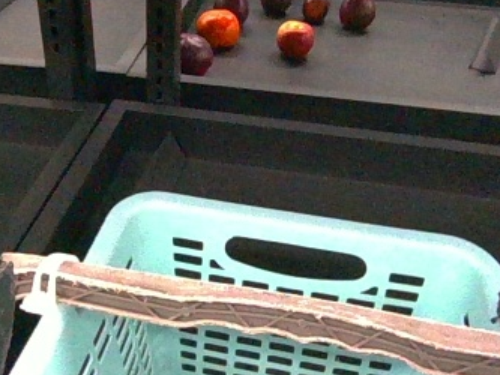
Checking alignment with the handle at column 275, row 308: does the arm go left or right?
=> right
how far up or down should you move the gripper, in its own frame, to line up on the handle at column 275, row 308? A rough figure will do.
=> 0.10 m down
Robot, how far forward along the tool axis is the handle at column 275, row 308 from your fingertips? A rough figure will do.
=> 0.09 m
